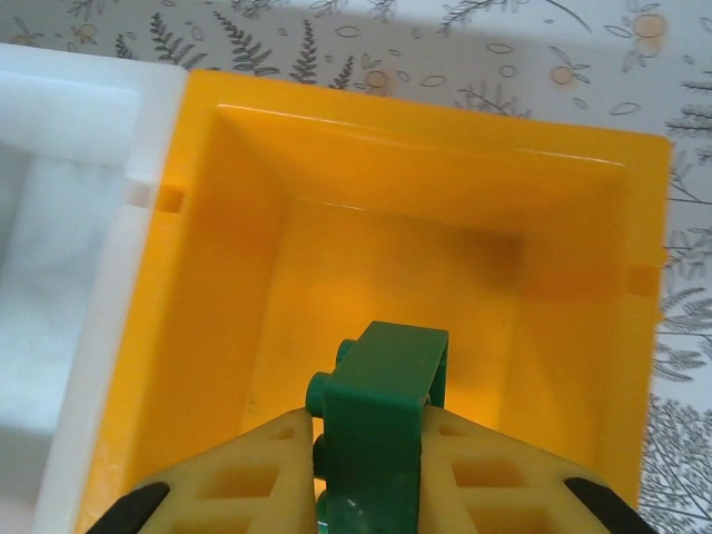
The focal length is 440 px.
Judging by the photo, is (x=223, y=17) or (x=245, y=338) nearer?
(x=245, y=338)

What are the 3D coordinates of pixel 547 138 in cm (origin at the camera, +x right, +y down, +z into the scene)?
(4.4, -3.0, 10.1)

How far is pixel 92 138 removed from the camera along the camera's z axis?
0.500 feet

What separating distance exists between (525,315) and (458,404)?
43 mm

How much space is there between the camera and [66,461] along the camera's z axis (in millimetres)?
100

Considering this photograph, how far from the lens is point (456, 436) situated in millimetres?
77

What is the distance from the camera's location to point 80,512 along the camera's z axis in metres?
0.097

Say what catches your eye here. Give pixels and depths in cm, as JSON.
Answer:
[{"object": "green lego", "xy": [384, 412], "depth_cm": 7.6}, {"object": "yellow-orange bin", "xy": [278, 267], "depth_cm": 17.8}]

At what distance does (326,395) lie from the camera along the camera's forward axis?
0.257 feet

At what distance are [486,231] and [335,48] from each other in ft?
0.347

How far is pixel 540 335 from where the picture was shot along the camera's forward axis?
5.41 inches

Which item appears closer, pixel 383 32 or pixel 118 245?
pixel 118 245

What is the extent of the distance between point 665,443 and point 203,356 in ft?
0.558

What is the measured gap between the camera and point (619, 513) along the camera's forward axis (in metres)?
0.055

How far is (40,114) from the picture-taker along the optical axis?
13.7 centimetres

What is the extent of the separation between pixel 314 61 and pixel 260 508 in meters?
0.184

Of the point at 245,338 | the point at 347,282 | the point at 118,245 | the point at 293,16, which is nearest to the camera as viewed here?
the point at 118,245

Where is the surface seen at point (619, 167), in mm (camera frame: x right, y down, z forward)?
(60, -23, 100)
